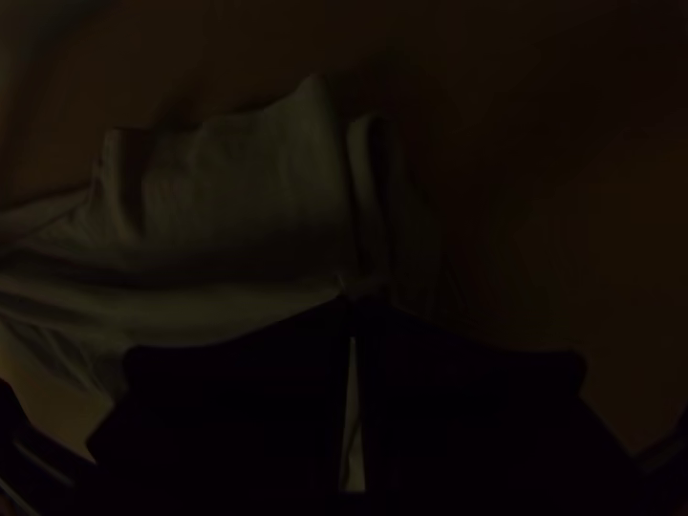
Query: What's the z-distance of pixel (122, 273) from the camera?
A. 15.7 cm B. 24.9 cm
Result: A
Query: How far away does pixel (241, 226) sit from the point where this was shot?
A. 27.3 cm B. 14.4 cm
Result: B
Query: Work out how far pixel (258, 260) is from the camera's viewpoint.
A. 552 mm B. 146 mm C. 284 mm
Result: B
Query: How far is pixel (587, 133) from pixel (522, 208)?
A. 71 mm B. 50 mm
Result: A
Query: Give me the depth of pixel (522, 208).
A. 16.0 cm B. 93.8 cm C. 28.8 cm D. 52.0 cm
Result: A
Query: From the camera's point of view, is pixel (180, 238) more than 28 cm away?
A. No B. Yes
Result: A
